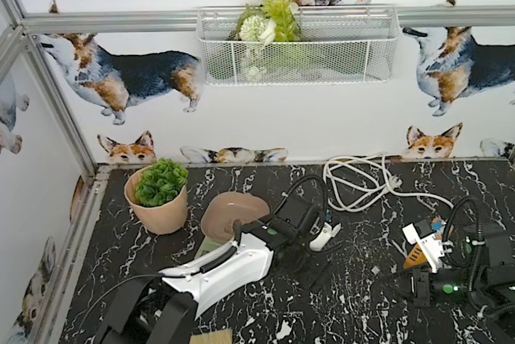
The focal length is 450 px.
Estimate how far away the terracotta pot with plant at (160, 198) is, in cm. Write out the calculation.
True span ~ 13.5 cm
Edges: (132, 212), (187, 184)
Span in pixels = sqrt((187 - 132)**2 + (212 - 184)**2) = 62 px
Distance from the camera = focal length * true span / span in pixels = 450 * 13.5 / 62 = 98.0 cm
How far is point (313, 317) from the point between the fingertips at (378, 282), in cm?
20.2
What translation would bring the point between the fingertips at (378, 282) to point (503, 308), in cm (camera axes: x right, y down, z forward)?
13.6, 0.3, -18.5
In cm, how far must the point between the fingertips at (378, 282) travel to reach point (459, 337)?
24.9
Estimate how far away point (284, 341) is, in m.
0.92
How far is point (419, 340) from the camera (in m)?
0.92
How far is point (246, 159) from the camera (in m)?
1.27
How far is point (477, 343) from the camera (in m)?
0.92
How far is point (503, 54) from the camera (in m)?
1.04
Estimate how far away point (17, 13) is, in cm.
90.8
